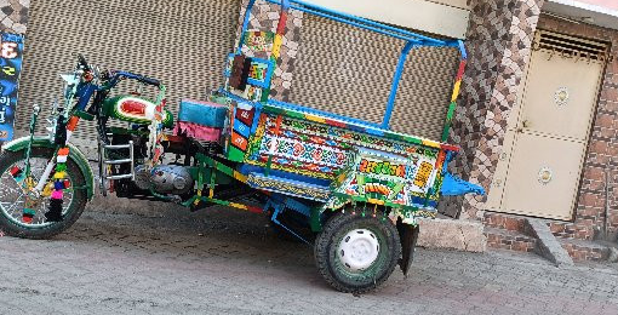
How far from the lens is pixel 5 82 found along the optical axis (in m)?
8.75

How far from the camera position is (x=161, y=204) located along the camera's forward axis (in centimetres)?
862

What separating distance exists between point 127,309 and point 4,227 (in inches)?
72.5

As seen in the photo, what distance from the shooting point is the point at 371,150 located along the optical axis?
22.1 feet

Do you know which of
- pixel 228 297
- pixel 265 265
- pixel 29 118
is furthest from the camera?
pixel 29 118

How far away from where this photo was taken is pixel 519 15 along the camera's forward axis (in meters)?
9.99

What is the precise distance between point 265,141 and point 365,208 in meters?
0.98

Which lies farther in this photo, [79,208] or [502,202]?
[502,202]

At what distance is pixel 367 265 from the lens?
676cm

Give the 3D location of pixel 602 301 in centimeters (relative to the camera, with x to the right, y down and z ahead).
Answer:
(303, 148, 853)

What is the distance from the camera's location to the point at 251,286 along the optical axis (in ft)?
21.5

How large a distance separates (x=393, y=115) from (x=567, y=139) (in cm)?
243

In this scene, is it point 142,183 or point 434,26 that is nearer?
point 142,183

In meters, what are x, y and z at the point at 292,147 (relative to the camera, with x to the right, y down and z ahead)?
(-0.13, -0.08, 6.67)

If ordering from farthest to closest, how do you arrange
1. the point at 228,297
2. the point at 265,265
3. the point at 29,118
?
the point at 29,118 → the point at 265,265 → the point at 228,297

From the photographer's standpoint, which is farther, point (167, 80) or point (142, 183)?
point (167, 80)

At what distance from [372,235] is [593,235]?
18.7 ft

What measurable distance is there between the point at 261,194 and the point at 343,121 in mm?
988

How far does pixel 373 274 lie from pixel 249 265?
1.17m

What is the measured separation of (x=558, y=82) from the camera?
11032 millimetres

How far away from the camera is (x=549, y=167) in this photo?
439 inches

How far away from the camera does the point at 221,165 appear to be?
6861 millimetres

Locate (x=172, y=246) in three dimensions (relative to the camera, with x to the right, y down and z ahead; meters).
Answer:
(-1.23, 0.81, 7.50)
